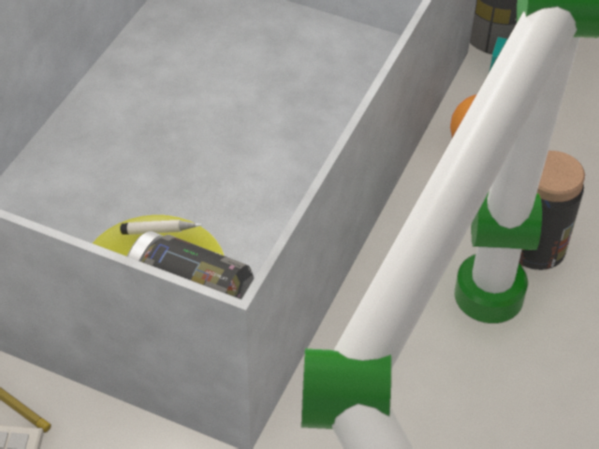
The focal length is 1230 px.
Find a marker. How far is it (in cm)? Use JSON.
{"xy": [155, 226], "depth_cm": 124.4}
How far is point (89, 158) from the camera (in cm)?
135.0
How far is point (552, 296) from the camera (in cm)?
124.0
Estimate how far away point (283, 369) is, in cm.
113.0
